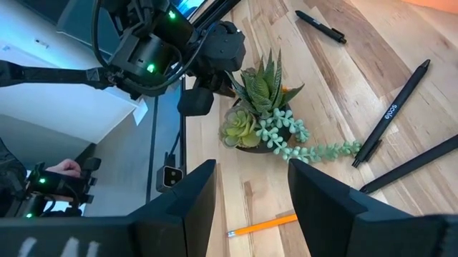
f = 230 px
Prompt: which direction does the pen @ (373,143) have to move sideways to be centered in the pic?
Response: left

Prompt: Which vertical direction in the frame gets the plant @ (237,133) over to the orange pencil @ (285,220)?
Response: down

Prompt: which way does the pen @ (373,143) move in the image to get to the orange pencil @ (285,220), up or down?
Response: down

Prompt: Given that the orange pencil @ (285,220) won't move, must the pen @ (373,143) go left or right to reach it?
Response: left

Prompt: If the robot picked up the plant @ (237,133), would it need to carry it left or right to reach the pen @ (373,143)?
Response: right

